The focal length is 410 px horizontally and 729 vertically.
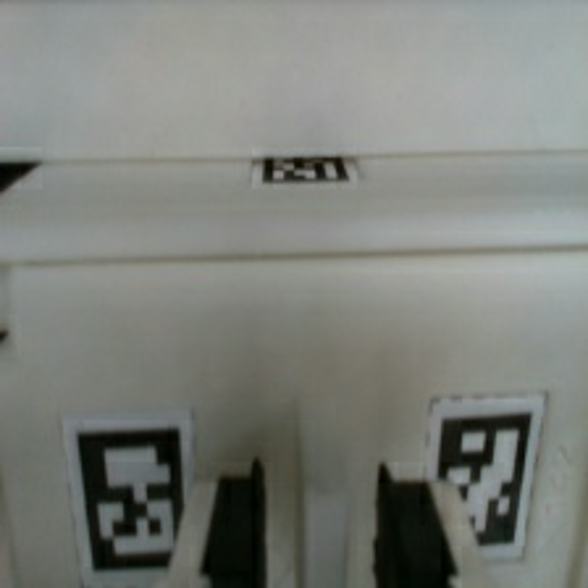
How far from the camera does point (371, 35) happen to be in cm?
9.8

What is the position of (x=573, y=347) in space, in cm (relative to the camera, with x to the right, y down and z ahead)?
(5.7, 0.7, 8.6)

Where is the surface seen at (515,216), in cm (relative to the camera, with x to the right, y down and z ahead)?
(4.1, -0.8, 7.9)

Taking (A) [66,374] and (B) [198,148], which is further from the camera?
(B) [198,148]

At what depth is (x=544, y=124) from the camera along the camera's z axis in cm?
10.4

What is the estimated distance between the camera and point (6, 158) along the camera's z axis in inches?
3.85

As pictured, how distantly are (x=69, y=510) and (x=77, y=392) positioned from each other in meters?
0.016

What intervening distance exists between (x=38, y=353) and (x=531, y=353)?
0.318 ft

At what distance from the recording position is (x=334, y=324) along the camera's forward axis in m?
0.080

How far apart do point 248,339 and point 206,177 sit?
26 millimetres

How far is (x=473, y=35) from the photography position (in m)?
0.099

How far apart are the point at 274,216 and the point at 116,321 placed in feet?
0.103

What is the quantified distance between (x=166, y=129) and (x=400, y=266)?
58 mm

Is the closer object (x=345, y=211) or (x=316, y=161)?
(x=345, y=211)

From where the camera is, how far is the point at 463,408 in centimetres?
8.7

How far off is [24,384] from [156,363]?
25 mm

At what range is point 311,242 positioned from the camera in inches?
3.00

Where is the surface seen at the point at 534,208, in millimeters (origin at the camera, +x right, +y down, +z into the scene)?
(46, -9, 81)

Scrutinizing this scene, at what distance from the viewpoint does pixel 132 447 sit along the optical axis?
0.083 metres

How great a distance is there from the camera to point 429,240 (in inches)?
3.09
